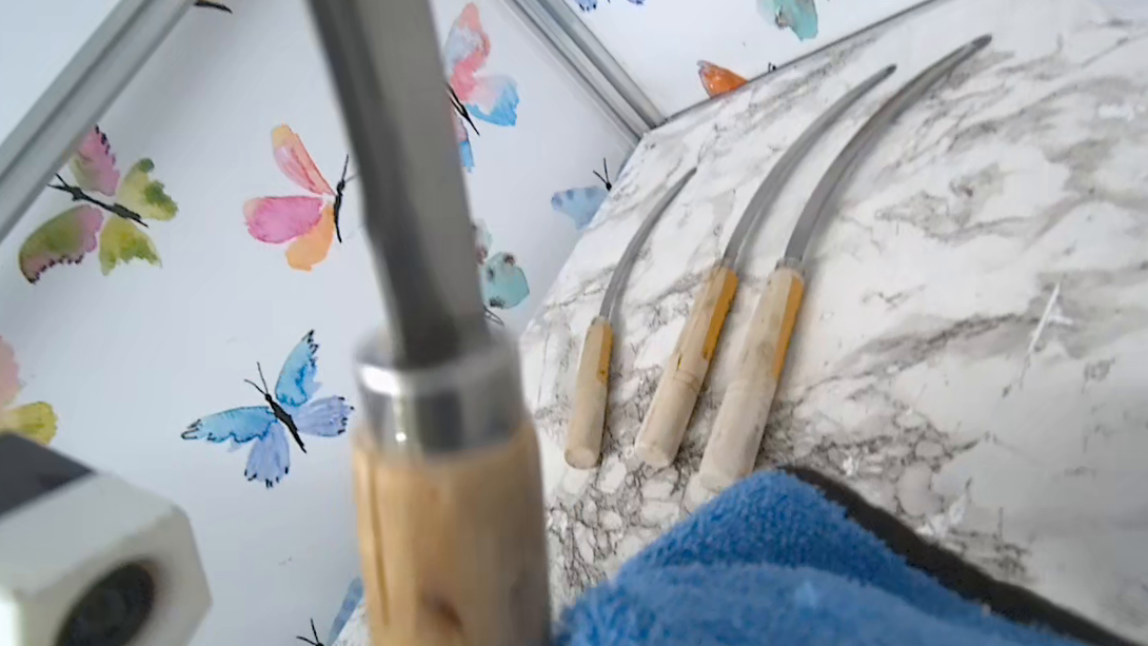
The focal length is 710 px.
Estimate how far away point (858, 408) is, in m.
0.317
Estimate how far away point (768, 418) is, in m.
0.360
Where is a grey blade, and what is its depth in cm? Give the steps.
Position in the image: (936, 74)
Edge pixels: (786, 245), (953, 51)
Size in pixels = √((953 - 786)² + (245 - 51)²) = 256 px
True size ≈ 13.8 cm
Distance from the camera = focal length × true size / size in pixels = 710 × 13.8 / 256 = 38.3 cm
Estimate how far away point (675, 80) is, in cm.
71.7
